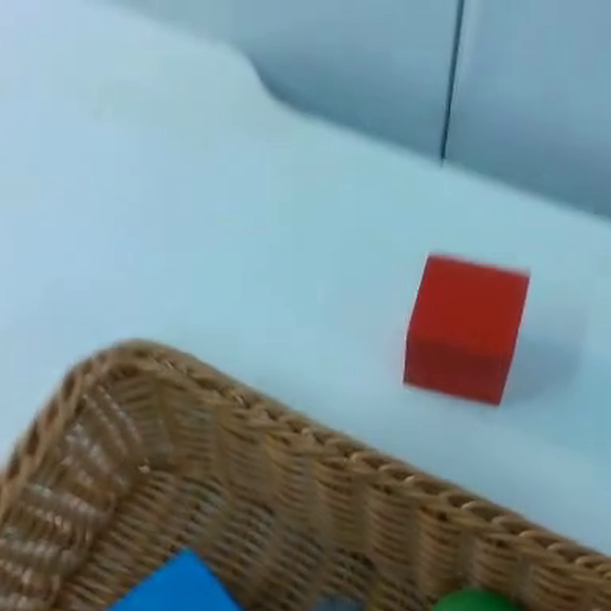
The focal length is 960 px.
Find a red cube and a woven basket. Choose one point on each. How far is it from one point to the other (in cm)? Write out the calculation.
Red cube: pixel (470, 306), depth ≈ 43.7 cm
Woven basket: pixel (155, 457), depth ≈ 43.6 cm
Gap in the image plane ≈ 15.9 cm
Depth gap = 43.7 - 43.6 = 0.1 cm
Total distance = √(gap in the image plane² + depth gap²) = √(15.9² + 0.1²) = 15.9 cm
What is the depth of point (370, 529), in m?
0.403
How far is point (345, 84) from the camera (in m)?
0.566
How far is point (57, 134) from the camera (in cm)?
54.9
